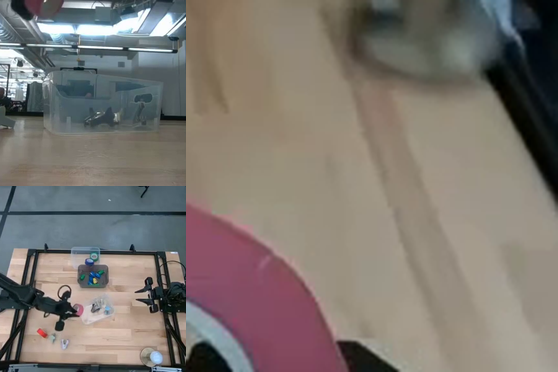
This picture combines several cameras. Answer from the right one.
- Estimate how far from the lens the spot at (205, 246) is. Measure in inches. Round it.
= 4
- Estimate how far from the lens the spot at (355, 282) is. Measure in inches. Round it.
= 16
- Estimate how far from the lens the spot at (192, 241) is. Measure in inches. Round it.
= 4
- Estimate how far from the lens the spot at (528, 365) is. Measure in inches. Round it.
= 16
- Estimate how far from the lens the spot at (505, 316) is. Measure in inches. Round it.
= 17
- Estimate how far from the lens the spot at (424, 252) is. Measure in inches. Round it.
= 17
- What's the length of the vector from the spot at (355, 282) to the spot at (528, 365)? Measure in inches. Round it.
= 3
